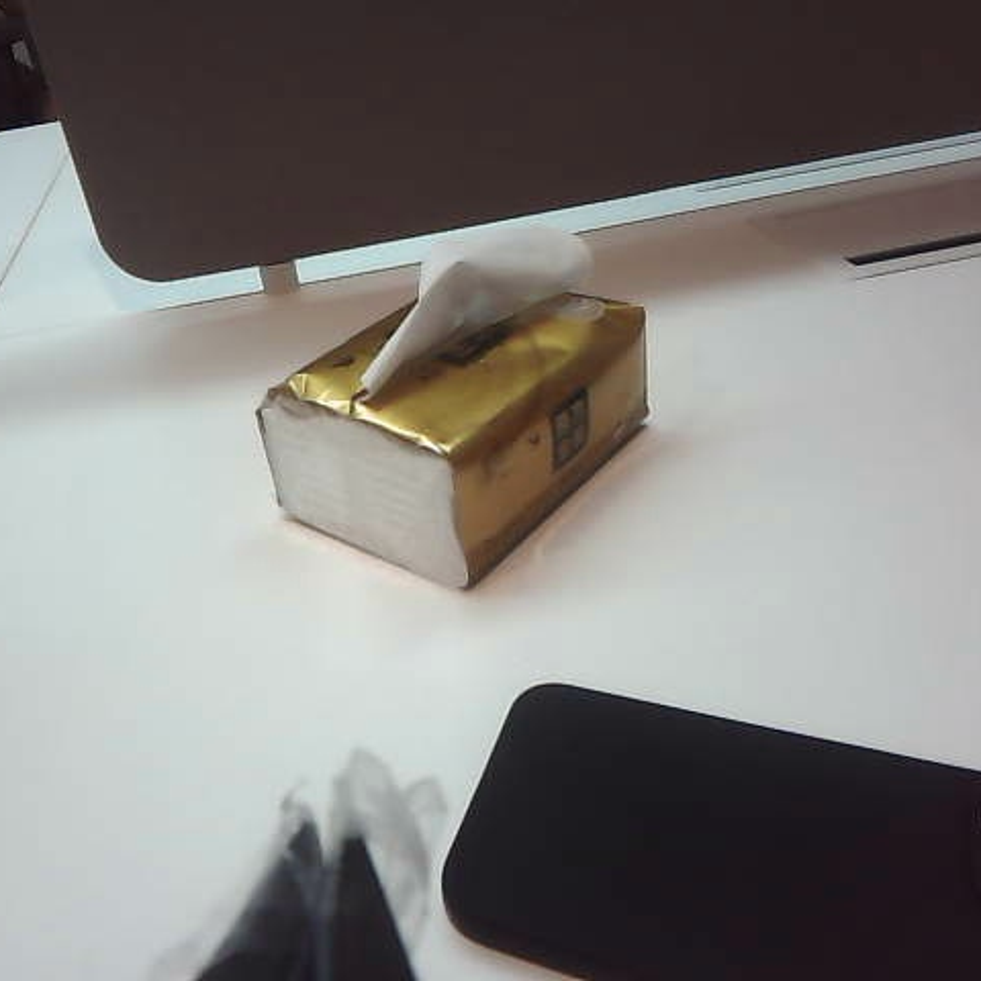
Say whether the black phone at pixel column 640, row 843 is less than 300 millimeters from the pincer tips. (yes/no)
yes
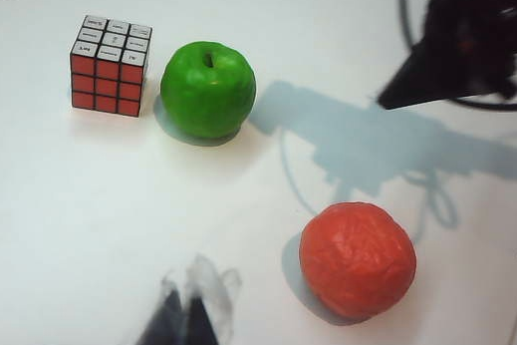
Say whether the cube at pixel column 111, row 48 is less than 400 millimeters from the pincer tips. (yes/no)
yes
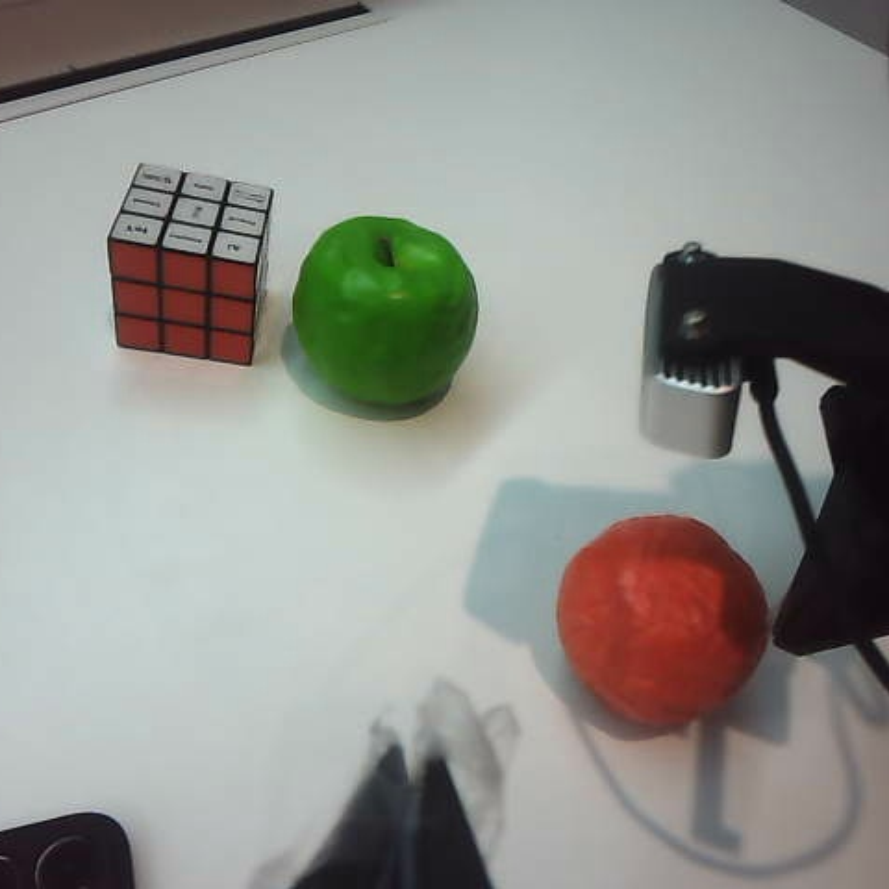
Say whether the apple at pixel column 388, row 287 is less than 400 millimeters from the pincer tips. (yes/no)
yes
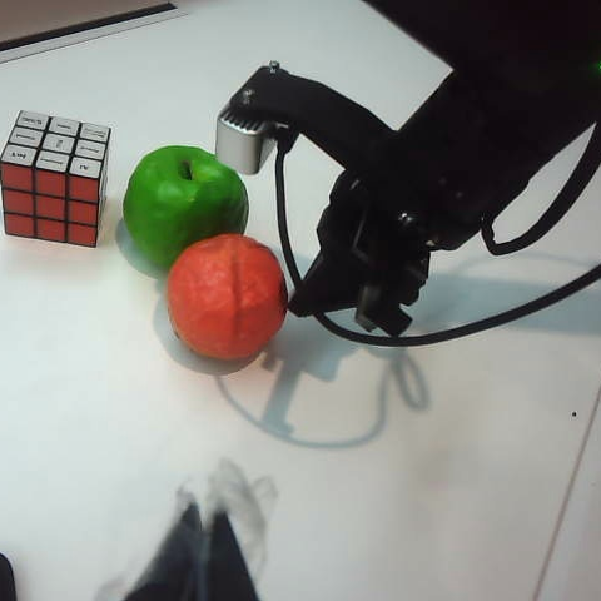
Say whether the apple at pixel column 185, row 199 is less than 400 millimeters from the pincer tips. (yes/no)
yes
